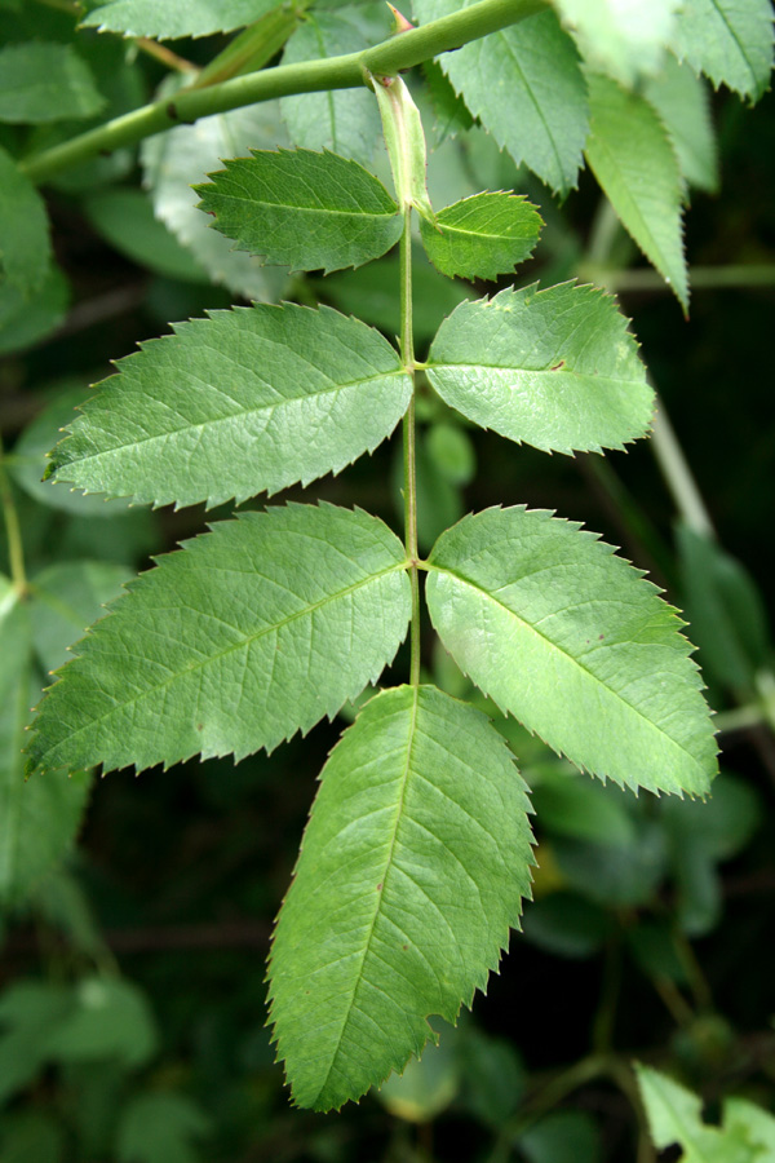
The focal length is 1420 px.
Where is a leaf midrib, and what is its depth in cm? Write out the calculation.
Location: (381, 892)
Opposite edges: (315, 1101), (416, 686)
Span in the image = √((416 - 315)² + (1101 - 686)²) = 427 px
True span ≈ 3.8 cm
Distance = focal length · true span / span in the image = 1420 · 3.8 / 427 = 12.6 cm
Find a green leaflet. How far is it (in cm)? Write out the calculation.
Location: (398, 892)
Opposite edges: (320, 1109), (460, 706)
Span in the image = √((460 - 320)² + (1109 - 706)²) = 427 px
True span ≈ 3.8 cm
Distance = focal length · true span / span in the image = 1420 · 3.8 / 427 = 12.6 cm
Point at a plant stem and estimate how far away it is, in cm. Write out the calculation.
Location: (408, 438)
Opposite edges: (404, 206), (416, 682)
Span in the image = √((416 - 404)² + (682 - 206)²) = 476 px
True span ≈ 4.6 cm
Distance = focal length · true span / span in the image = 1420 · 4.6 / 476 = 13.7 cm
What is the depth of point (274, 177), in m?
0.129
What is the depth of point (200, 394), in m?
0.127
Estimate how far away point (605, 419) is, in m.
0.134
